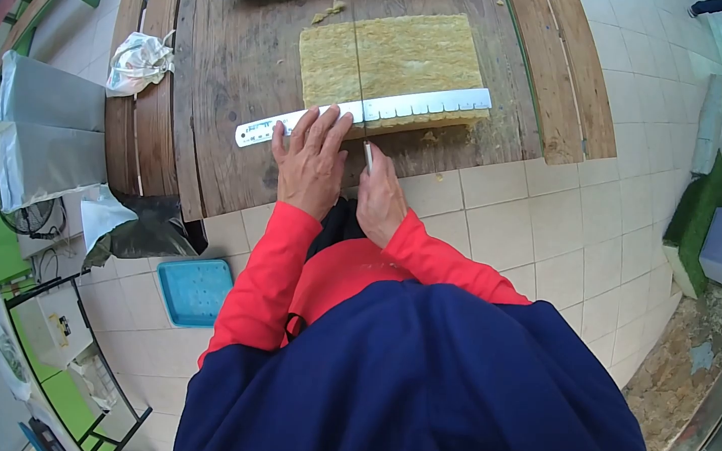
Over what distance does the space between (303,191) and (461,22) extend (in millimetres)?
303

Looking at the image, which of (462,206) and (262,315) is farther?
(462,206)

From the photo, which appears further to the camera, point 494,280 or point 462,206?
point 462,206

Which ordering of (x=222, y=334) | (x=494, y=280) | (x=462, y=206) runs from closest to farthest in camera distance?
1. (x=222, y=334)
2. (x=494, y=280)
3. (x=462, y=206)

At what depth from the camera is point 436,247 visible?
356 millimetres

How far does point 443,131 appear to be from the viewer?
426mm

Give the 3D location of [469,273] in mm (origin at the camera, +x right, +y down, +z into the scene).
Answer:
(127, 57, 344)

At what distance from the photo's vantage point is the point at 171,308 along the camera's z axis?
1230 millimetres

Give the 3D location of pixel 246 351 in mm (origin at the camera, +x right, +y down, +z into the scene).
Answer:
(-121, 126, 282)

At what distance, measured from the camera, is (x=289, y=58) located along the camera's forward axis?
1.344 feet

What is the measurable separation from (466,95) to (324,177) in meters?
0.204

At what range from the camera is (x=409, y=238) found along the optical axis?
1.190 ft

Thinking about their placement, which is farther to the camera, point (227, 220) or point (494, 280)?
point (227, 220)

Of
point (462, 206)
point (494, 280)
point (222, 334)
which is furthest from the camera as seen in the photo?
point (462, 206)

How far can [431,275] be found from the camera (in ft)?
1.143

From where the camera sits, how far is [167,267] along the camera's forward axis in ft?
3.915

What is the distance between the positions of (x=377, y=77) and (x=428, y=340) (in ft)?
0.983

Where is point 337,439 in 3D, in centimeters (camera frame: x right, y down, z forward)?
(-2.1, 14.1, 16.8)

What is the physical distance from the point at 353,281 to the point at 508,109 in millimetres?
350

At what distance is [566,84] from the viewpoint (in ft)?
2.216

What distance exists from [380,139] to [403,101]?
0.085 metres

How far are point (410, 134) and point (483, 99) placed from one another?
0.120 meters

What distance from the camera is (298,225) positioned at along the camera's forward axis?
1.107 ft
